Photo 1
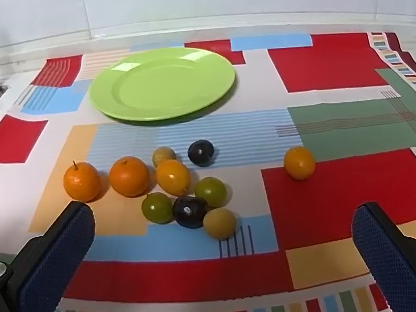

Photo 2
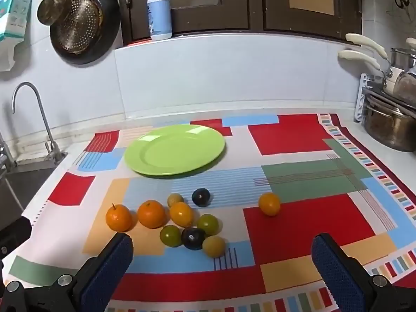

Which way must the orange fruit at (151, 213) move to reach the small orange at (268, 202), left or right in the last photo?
right
